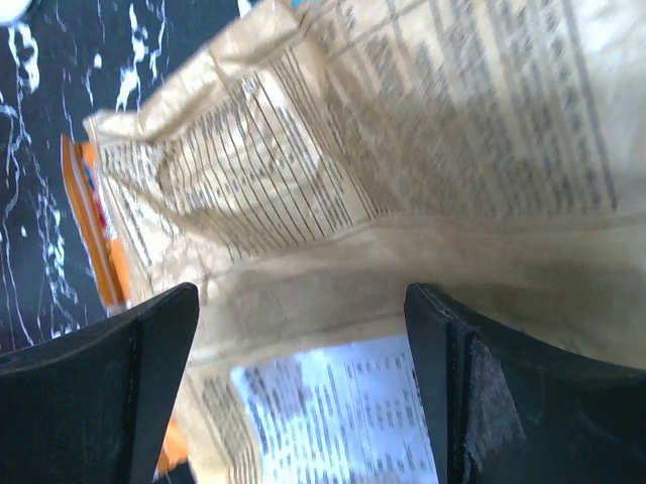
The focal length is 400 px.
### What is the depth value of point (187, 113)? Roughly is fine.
15 cm.

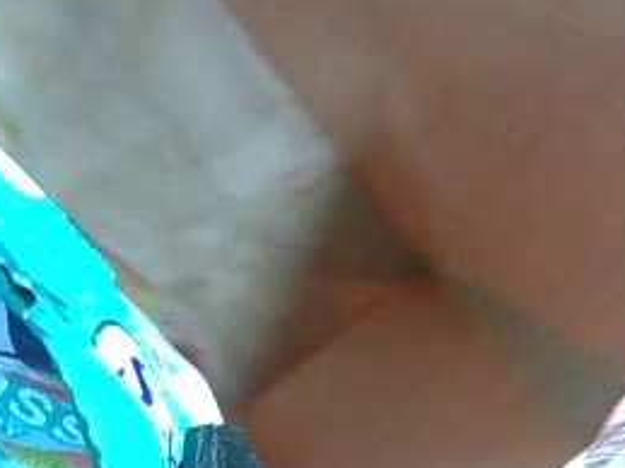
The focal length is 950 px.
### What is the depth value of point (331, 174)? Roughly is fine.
41 cm.

